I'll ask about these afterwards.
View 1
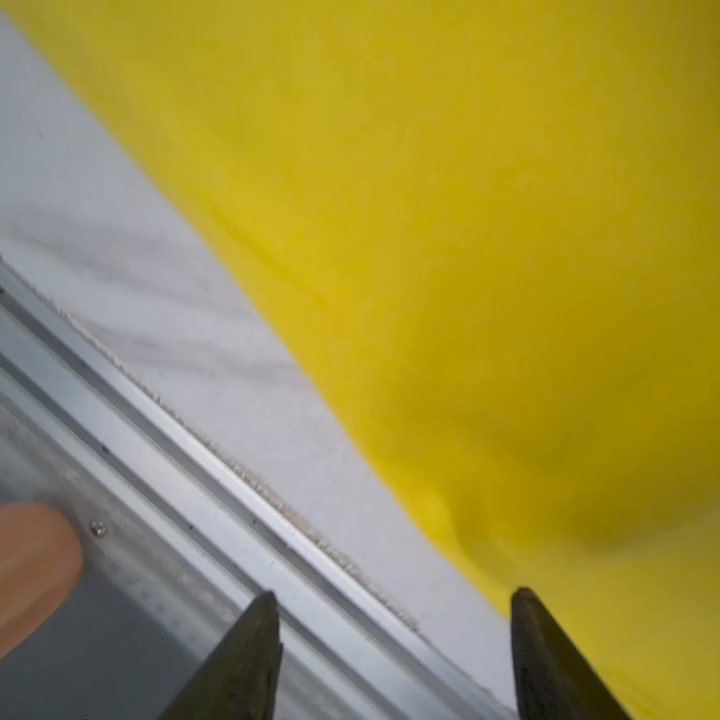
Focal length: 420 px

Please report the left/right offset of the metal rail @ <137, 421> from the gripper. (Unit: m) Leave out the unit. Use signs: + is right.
-0.114
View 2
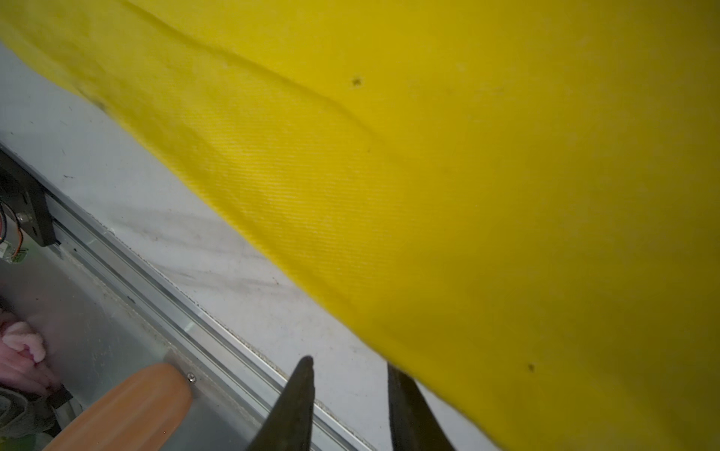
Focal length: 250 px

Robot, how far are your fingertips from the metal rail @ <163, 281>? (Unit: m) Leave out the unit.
0.165
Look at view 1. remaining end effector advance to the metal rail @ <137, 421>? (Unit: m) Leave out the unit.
0.100
